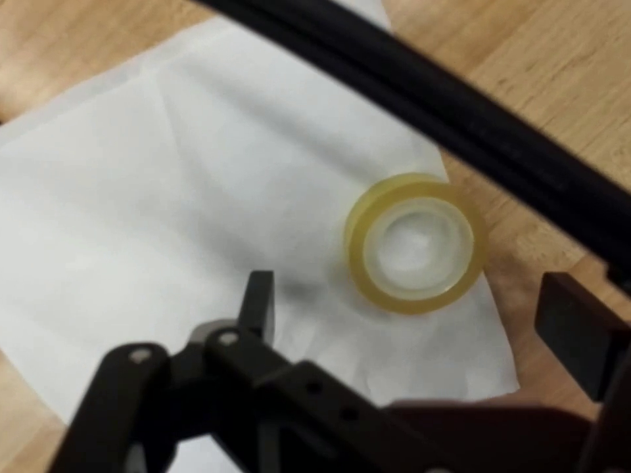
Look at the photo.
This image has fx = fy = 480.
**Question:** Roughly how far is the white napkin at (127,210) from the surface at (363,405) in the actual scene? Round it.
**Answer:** around 11 centimeters

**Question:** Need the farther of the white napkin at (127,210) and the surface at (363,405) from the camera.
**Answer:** the white napkin at (127,210)

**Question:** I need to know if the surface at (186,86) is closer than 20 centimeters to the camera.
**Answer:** yes

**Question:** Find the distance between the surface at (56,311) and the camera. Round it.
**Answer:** around 17 centimeters

